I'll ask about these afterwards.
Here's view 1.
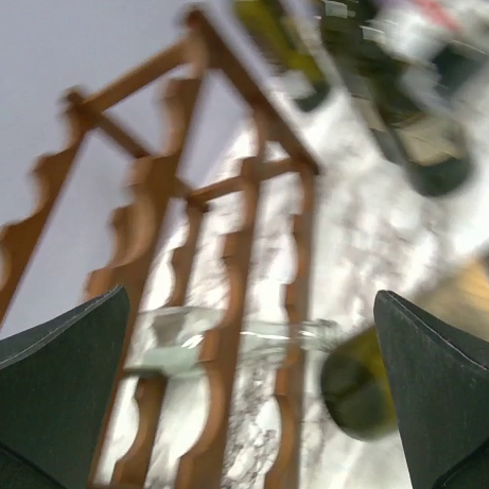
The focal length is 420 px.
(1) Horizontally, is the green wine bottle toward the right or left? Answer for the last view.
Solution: Right
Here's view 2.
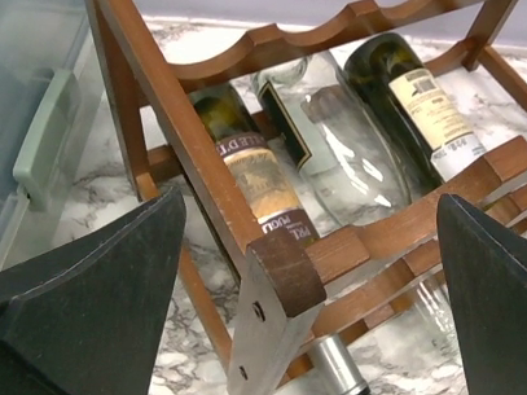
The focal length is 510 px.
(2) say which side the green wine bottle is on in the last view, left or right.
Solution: Right
